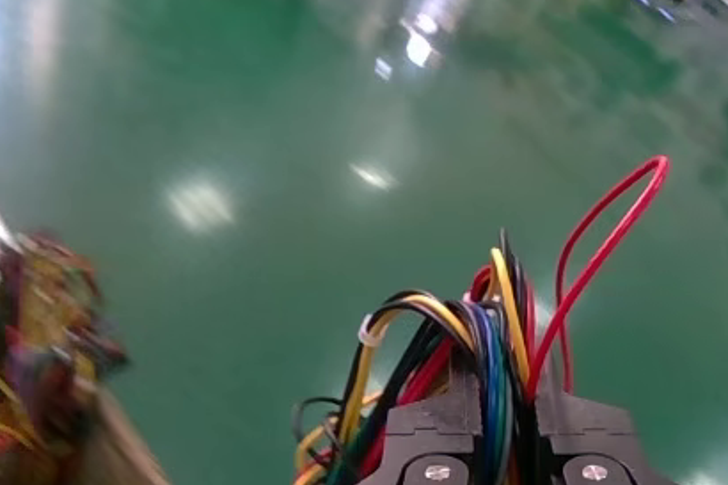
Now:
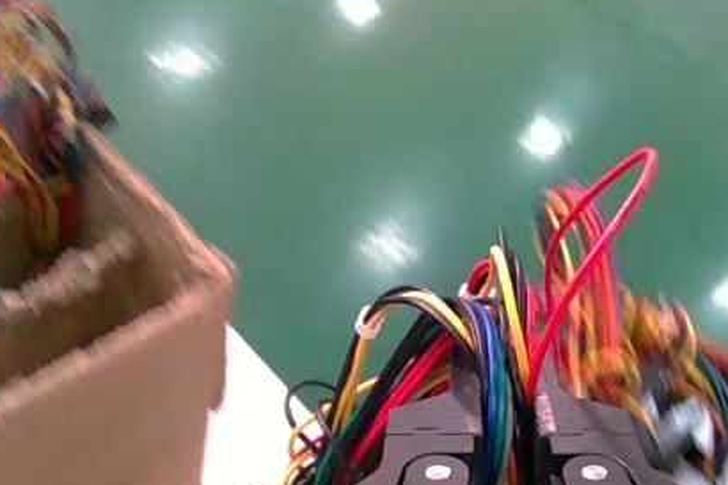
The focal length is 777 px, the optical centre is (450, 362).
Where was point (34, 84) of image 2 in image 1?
[57, 351]
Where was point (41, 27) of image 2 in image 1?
[73, 277]
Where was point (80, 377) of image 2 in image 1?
out of view
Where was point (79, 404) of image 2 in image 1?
out of view
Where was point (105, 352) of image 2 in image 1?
out of view
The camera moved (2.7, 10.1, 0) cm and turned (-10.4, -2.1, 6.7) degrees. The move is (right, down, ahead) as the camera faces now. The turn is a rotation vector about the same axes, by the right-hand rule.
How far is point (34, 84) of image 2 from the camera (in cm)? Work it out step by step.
In image 1: (57, 351)
Lens distortion: small
Corrected for the turn = (57, 351) rotated by (10.4, 2.1, -6.7) degrees = (80, 254)
Shift in y = 254 - 84 = 170 px
Pixels from centre = 254 - 362 = -108 px
Depth = (focal length × move down - pixels from centre × move ahead) / shift = (777 × 10.1 - (-108) × 0) / 170 = (7847.7 - 0) / 170 = 7847.7 / 170 = 46.2 cm
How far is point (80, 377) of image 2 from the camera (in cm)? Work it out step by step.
In image 1: out of view, so can't triangulate
Depth by eye ≈ 39.6 cm
